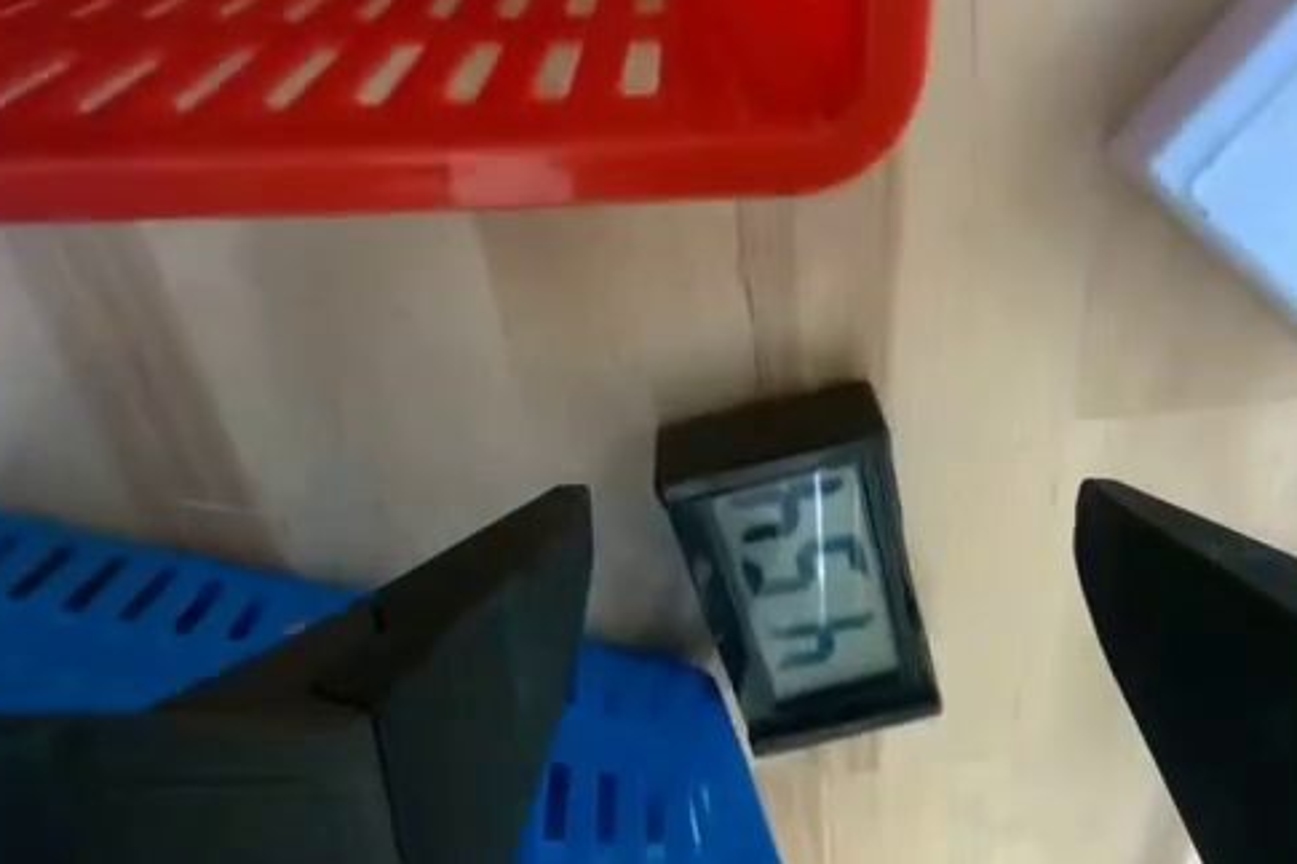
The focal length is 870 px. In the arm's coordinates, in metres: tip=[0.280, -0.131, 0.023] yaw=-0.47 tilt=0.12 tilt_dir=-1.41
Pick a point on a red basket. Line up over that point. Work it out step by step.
Red basket: at (207, 57)
Going straight down, the gripper lands at: (832, 443)
Offset right in the image ≈ -0.060 m
Offset up in the image ≈ 0.057 m
Image right, in the arm's axes = (cos(yaw), sin(yaw)) = (cos(-0.47), sin(-0.47)) = (0.892, -0.453)
Image up, in the arm's axes = (-sin(yaw), cos(yaw)) = (0.453, 0.892)
Move = offset right * image right + offset up * image up = -0.060 * (0.892, -0.453) + 0.057 * (0.453, 0.892) = (-0.028, 0.078) m
New position = tip + move = (0.280, -0.131) + (-0.028, 0.078) = (0.252, -0.053) m
Length of the move = sqrt((-0.028)^2 + 0.078^2) = 0.083 m
Lined up before the move (within 0.02 m)? 0.083 >= 0.02, so no
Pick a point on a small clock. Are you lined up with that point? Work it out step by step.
Small clock: at (779, 496)
Going straight down, the gripper lands at: (832, 443)
Offset right in the image ≈ -0.008 m
Offset up in the image ≈ -0.009 m
Image right, in the arm's axes = (cos(yaw), sin(yaw)) = (cos(-0.47), sin(-0.47)) = (0.892, -0.453)
Image up, in the arm's axes = (-sin(yaw), cos(yaw)) = (0.453, 0.892)
Move = offset right * image right + offset up * image up = -0.008 * (0.892, -0.453) + (-0.009) * (0.453, 0.892) = (-0.011, -0.004) m
New position = tip + move = (0.280, -0.131) + (-0.011, -0.004) = (0.269, -0.135) m
Length of the move = sqrt((-0.011)^2 + (-0.004)^2) = 0.012 m
Lined up (within 0.02 m)? 0.012 < 0.02, so yes
